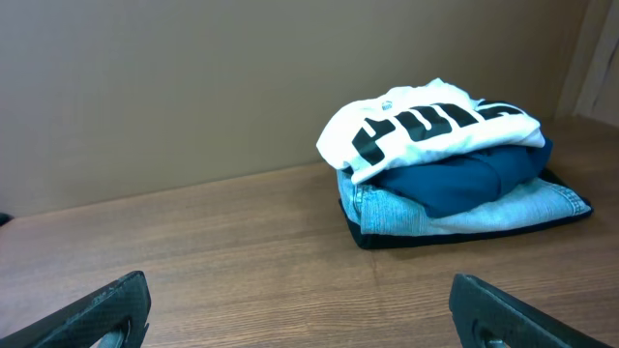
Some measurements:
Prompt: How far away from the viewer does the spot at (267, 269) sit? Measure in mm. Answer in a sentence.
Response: From the lens, the spot at (267, 269) is about 382 millimetres away.

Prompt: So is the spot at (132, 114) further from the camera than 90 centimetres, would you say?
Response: no

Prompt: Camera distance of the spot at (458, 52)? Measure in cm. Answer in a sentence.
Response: The distance from the camera to the spot at (458, 52) is 54.7 centimetres.

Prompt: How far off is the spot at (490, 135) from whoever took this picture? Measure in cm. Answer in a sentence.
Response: The spot at (490, 135) appears at a camera distance of 33.0 centimetres.

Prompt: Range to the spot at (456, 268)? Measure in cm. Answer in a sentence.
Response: The z-distance from the camera to the spot at (456, 268) is 32.8 centimetres.

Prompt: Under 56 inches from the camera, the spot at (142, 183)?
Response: yes

